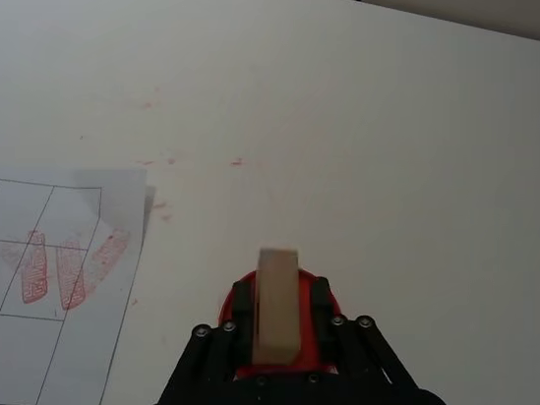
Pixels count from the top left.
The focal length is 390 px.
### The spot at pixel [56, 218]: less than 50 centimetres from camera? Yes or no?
Yes

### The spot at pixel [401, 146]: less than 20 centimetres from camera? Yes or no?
No

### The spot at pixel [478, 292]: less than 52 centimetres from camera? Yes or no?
Yes

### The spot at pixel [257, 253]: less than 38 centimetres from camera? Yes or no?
Yes

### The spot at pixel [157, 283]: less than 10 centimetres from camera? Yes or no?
No

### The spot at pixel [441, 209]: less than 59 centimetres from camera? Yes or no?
Yes

